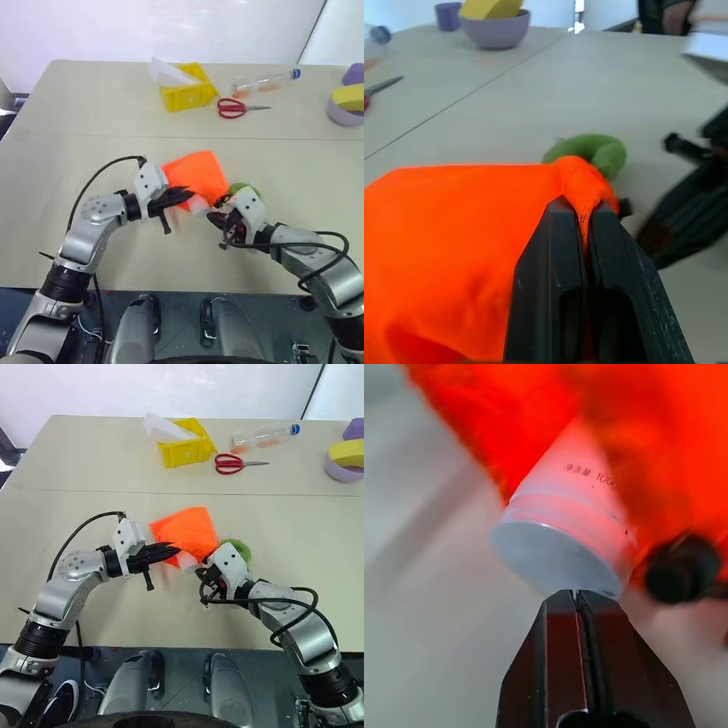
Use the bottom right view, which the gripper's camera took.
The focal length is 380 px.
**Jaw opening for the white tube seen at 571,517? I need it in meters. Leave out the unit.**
0.040

